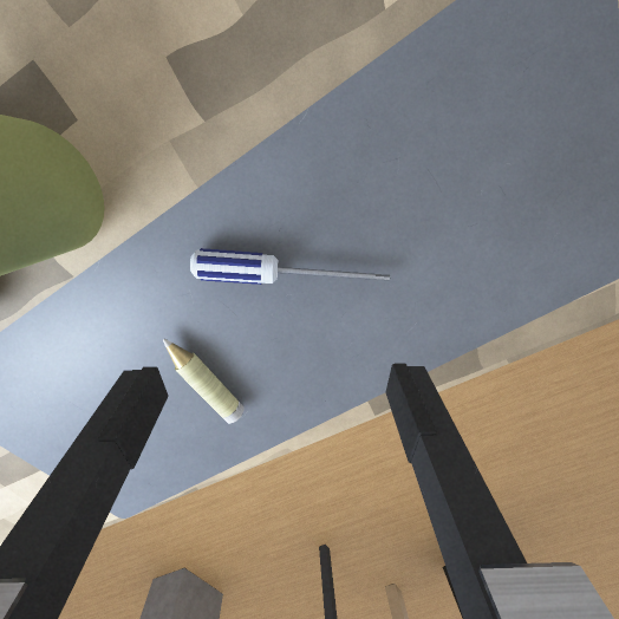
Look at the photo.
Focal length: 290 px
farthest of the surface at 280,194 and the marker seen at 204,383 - the marker seen at 204,383
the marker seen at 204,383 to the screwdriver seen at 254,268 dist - 3.9 inches
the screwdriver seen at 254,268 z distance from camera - 6.9 inches
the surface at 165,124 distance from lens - 6.2 inches
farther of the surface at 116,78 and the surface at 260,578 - the surface at 260,578
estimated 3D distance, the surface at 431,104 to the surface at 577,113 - 3.4 inches
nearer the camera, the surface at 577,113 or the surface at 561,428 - the surface at 577,113
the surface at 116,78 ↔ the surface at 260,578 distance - 93.0 inches
